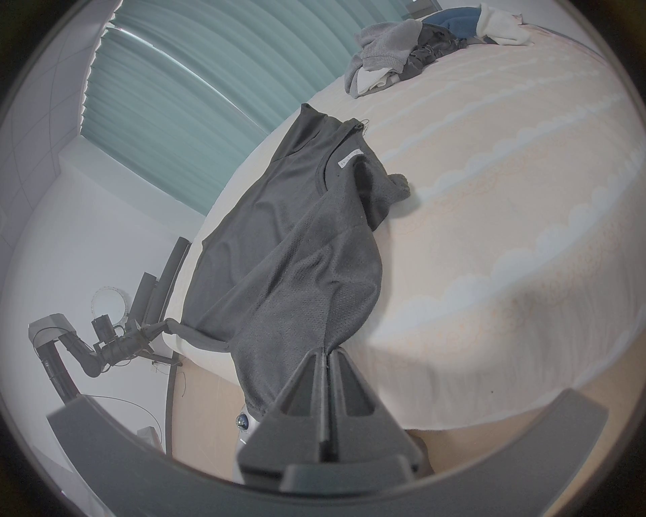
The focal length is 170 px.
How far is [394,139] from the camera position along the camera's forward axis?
0.542 feet

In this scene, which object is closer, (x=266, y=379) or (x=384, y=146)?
(x=266, y=379)

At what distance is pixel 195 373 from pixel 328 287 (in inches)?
76.83

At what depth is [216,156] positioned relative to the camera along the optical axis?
1.527 metres

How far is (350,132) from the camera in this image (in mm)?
222

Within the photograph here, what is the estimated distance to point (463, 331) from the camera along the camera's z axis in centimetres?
6.8

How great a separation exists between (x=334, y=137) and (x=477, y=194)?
0.222 metres

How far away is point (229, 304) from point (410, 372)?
8.81 inches

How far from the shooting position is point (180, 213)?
1983 millimetres

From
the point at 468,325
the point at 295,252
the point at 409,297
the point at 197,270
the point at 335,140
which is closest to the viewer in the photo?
the point at 468,325

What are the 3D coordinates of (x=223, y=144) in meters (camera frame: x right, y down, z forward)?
(-1.003, -1.153, 1.422)

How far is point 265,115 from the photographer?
122.7 centimetres

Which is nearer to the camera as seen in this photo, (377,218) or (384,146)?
(377,218)

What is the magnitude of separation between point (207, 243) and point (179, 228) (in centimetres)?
217.7

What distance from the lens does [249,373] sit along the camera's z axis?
0.470 ft

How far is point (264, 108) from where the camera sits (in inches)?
46.16

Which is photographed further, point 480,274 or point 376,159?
point 376,159

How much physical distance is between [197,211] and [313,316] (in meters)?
2.875

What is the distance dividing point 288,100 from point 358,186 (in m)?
1.633

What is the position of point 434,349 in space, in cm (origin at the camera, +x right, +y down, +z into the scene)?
(5.8, 4.7, 7.4)

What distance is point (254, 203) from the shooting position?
0.347 m

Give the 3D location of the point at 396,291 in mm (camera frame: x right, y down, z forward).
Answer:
(46, 21, 102)

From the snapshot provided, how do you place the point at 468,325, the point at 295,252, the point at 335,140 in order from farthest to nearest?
1. the point at 335,140
2. the point at 295,252
3. the point at 468,325
